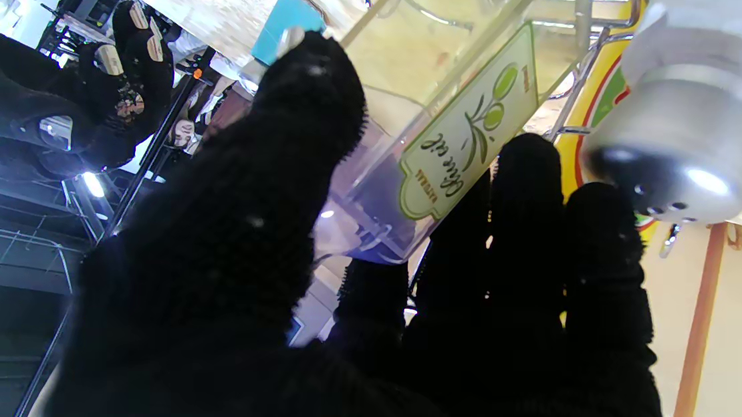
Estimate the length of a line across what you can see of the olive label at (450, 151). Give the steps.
Physical size ≈ 6.1 cm
Endpoints: (401, 209), (535, 56)
Apparent size = √((535 − 401)² + (209 − 56)²) = 203 px
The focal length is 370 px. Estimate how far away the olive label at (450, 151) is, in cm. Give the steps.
Depth = focal length × physical size / apparent size = 370 × 6.1 / 203 = 11.1 cm
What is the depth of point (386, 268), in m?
0.127
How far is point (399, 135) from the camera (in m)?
0.097
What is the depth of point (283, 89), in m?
0.074
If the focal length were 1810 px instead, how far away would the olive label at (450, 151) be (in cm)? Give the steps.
Depth = focal length × physical size / apparent size = 1810 × 6.1 / 203 = 54.4 cm
